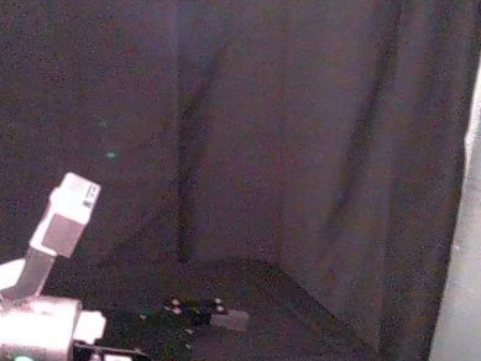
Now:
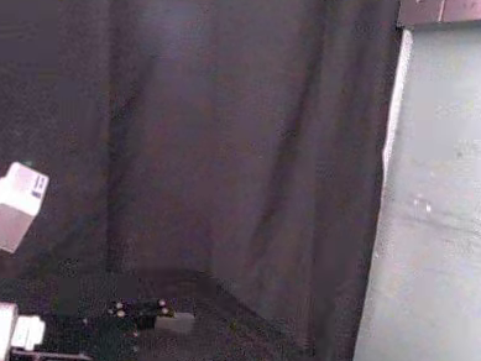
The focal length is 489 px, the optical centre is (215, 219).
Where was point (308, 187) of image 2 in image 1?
[382, 176]
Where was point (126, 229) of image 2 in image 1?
[196, 220]
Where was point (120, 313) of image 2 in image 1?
[176, 310]
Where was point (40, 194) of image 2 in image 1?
[90, 204]
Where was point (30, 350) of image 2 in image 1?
[91, 344]
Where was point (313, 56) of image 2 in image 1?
[387, 39]
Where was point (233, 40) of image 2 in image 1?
[301, 27]
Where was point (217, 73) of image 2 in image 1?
[284, 62]
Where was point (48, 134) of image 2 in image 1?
[121, 130]
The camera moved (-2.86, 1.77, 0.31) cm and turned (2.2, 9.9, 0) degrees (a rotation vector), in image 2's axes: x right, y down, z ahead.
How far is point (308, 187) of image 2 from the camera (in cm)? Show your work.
In image 1: (382, 176)
Lens distortion: small
Without the rotation = (382, 176) rotated by (-2.2, -9.9, 0) degrees = (292, 196)
Parallax in x = 292 - 308 = -16 px
Pixels from centre = 292 - 215 = 77 px
Depth = (focal length * move right - pixels from centre * move ahead) / parallax = (489 * (-2.86) - 77 * 0.31) / (-16) = (-1398.54 - 23.87) / (-16) = -1422.41 / (-16) = 88.9 cm
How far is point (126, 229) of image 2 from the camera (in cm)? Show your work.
In image 1: (196, 220)
Lens distortion: small
Without the rotation = (196, 220) rotated by (-2.2, -9.9, 0) degrees = (110, 239)
Parallax in x = 110 - 126 = -16 px
Pixels from centre = 110 - 215 = -105 px
Depth = (focal length * move right - pixels from centre * move ahead) / parallax = (489 * (-2.86) - (-105) * 0.31) / (-16) = (-1398.54 - (-32.55)) / (-16) = -1365.99 / (-16) = 85.4 cm
